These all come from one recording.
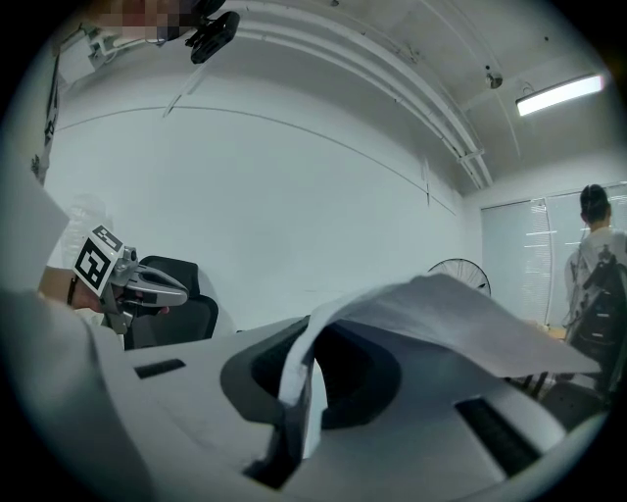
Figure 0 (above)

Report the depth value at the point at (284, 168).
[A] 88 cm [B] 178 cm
[A] 88 cm
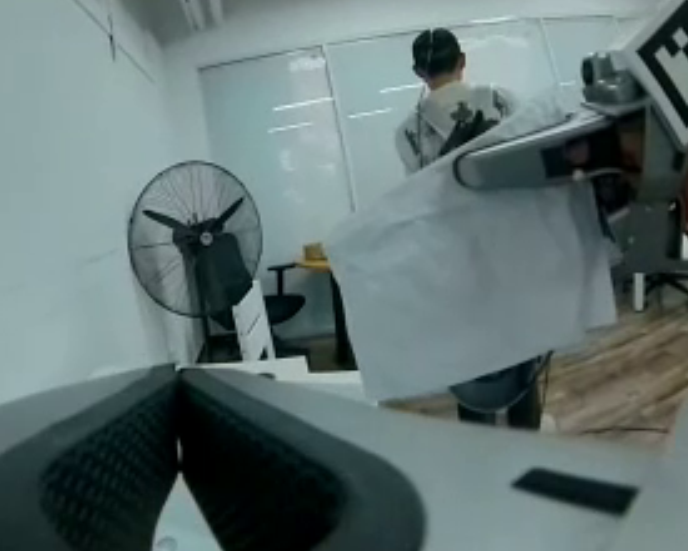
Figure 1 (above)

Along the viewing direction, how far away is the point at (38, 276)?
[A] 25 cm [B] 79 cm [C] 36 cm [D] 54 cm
[B] 79 cm
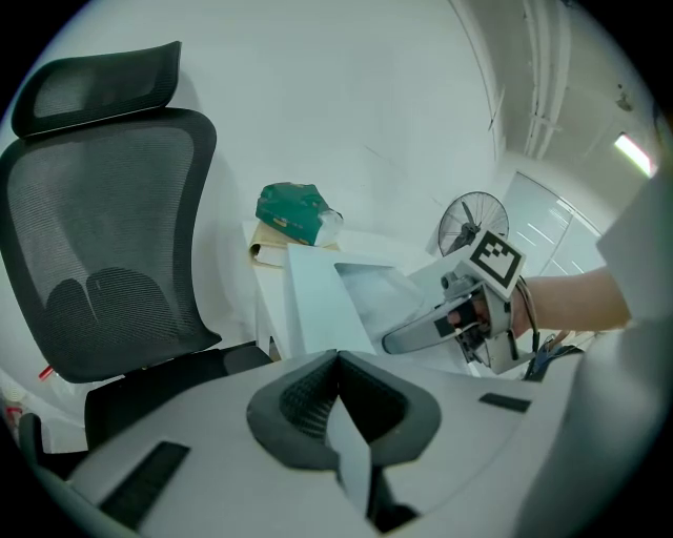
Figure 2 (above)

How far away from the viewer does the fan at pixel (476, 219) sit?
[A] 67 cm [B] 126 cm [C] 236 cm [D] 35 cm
[B] 126 cm
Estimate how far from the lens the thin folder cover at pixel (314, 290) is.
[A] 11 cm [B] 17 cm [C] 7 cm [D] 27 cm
[B] 17 cm
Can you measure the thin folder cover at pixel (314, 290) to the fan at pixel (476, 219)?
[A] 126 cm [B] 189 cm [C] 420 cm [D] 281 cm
[B] 189 cm
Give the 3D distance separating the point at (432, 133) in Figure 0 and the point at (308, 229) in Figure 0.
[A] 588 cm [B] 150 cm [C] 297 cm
[C] 297 cm
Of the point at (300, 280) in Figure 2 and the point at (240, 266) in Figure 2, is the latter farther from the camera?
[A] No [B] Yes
[B] Yes
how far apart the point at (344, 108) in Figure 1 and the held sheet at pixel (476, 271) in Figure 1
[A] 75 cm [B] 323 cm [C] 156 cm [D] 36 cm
[B] 323 cm
